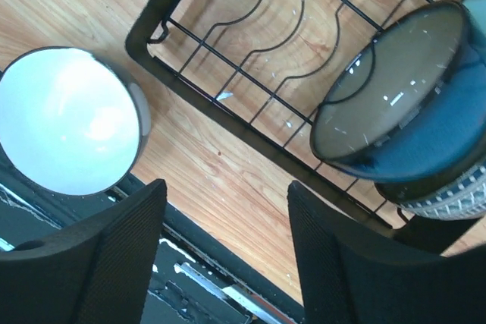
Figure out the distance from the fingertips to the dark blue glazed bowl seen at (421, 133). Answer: around 4.0 in
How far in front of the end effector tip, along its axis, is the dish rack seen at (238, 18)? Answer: around 6.9 in
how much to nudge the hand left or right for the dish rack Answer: right by 0.2 in
